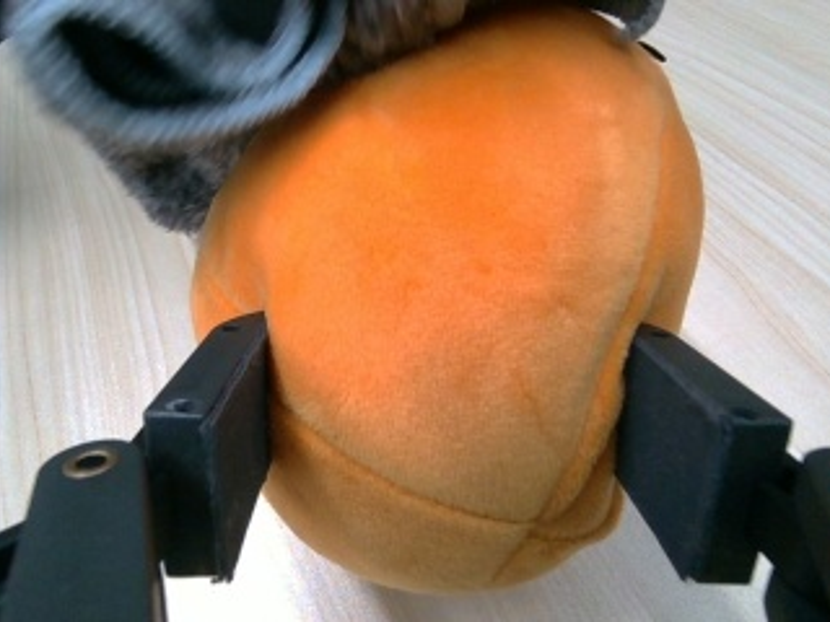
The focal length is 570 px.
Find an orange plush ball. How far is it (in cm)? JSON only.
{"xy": [452, 231], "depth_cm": 7.5}
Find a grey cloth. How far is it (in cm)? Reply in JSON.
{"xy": [164, 73], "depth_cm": 9.2}
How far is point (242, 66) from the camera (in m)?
0.092
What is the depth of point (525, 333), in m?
0.074
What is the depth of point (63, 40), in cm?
8.6
